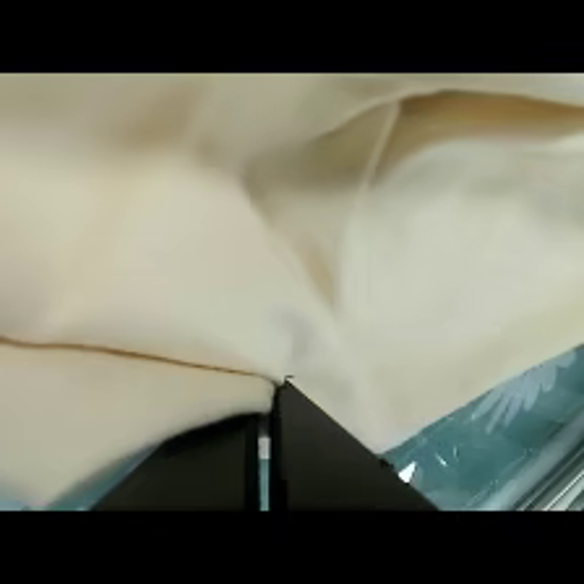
### The spot at pixel (486,491) to the spot at pixel (554,384), how far, in inches?
3.2 inches.

### The spot at pixel (507,400) from the spot at pixel (551,371), distance, in inches?
1.7 inches.

### Looking at this photo, what's the depth of the spot at pixel (514,486), in inches?
17.1 inches.

### Could you estimate how much farther the spot at pixel (530,486) is from the camera than the spot at pixel (530,381), in inches?
3.8 inches.

### Quick one: depth of the spot at pixel (554,384), in inches?
15.3 inches.

